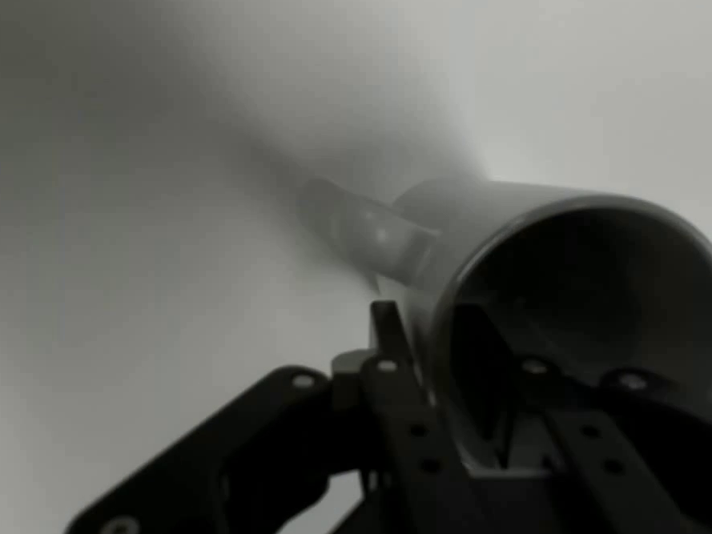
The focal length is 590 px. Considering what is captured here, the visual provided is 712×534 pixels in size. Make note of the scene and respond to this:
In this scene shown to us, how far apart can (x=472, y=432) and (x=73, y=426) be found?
7.92 inches

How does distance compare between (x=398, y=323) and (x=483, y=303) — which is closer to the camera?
(x=398, y=323)

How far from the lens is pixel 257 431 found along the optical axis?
4.07 inches

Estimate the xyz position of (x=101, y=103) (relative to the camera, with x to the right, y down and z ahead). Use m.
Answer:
(-0.103, -0.066, 0.232)

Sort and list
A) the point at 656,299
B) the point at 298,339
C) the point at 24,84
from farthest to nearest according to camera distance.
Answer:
the point at 298,339 → the point at 24,84 → the point at 656,299

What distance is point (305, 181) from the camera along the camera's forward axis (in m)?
0.25

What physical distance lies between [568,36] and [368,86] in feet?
0.29

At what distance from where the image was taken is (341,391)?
0.13 metres

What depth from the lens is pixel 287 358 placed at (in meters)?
0.27

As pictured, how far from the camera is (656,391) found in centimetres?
12.0

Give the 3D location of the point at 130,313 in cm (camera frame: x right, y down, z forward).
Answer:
(-10.1, 2.1, 25.7)

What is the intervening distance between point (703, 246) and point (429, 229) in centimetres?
7.2

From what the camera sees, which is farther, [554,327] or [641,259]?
[554,327]

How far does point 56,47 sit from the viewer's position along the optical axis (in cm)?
22.5

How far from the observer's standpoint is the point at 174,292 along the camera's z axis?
25.8 centimetres

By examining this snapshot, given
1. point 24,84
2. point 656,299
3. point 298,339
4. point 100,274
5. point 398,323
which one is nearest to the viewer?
point 398,323

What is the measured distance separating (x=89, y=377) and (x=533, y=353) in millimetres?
206

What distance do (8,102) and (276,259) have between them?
124mm

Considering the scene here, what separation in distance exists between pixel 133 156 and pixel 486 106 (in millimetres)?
151

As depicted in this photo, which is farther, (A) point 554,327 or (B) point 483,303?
(B) point 483,303

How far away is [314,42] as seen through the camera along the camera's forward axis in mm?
239

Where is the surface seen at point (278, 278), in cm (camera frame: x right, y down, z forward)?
(-3.5, 0.5, 26.3)

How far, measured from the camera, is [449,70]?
25.0 centimetres
